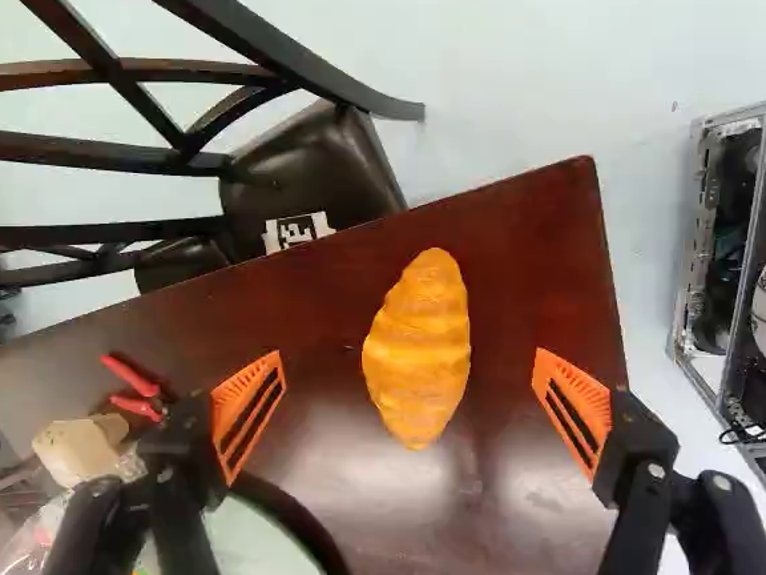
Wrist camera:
What's the range from the camera to the ridged golden croissant (mm)? -> ~172 mm.
Do you know how wide the ridged golden croissant is (mm)? -> ~64 mm.
Based on this photo, what's the distance between the dark wooden tabletop and the ridged golden croissant (mm)? -> ~76 mm.
